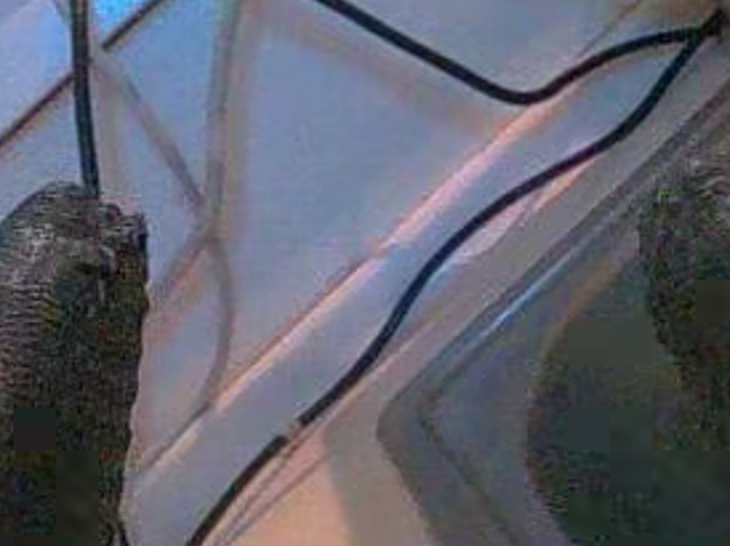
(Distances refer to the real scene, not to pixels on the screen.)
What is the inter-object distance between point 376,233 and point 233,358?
0.094 m

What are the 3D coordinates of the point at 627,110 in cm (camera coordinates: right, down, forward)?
(12.9, -8.0, 53.5)

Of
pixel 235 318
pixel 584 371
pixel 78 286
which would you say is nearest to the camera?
pixel 78 286

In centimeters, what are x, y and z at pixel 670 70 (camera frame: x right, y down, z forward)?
(15.0, -10.0, 53.3)

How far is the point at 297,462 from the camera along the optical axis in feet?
1.698

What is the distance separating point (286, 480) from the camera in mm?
510

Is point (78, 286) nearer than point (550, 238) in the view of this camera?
Yes

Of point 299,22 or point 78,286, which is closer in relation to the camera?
point 78,286

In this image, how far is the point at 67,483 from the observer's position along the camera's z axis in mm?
79

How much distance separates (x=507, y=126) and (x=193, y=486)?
0.770 feet

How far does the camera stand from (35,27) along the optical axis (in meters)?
0.469

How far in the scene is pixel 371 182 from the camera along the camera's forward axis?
532 mm

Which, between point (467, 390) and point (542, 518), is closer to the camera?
point (542, 518)

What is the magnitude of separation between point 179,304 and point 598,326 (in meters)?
0.196

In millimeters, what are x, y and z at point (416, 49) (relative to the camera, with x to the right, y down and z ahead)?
(21, -94, 448)

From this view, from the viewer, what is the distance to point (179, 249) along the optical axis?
507 mm

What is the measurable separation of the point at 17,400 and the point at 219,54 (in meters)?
0.435

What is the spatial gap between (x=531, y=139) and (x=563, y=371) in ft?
0.480

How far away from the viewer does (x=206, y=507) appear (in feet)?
1.749

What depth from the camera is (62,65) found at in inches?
18.61

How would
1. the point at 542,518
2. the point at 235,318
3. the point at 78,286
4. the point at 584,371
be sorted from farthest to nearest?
1. the point at 235,318
2. the point at 584,371
3. the point at 542,518
4. the point at 78,286

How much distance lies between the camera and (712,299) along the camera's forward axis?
0.094 m

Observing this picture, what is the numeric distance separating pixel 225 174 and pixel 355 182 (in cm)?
6.6
